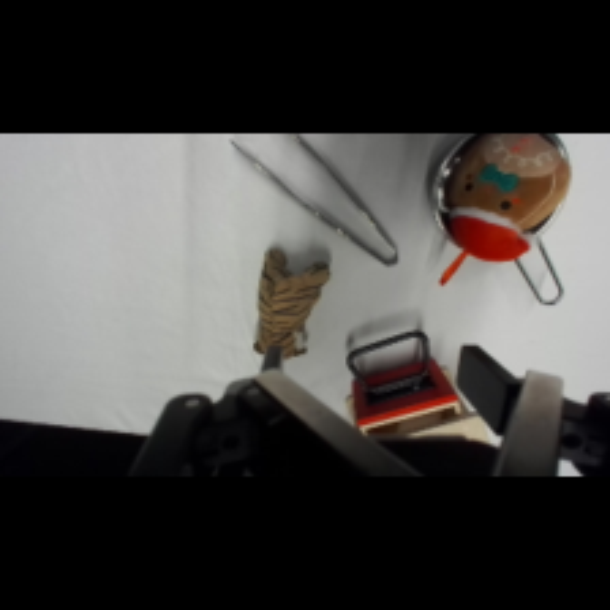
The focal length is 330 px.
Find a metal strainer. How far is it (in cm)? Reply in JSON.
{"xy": [546, 279], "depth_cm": 42.3}
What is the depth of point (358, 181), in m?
0.39
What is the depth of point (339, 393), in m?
0.50
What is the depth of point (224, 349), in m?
0.48
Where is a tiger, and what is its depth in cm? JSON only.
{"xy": [290, 306], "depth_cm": 37.7}
